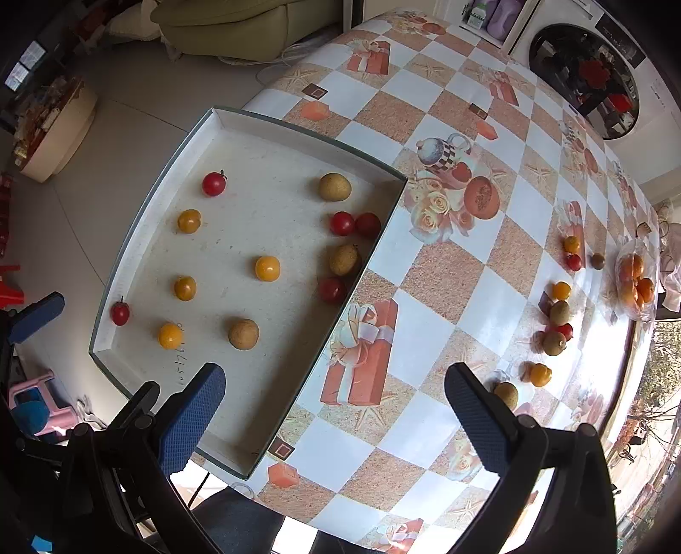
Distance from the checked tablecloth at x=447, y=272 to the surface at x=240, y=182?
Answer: 21.0 cm
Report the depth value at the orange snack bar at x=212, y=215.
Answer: The camera can't see the orange snack bar from here.
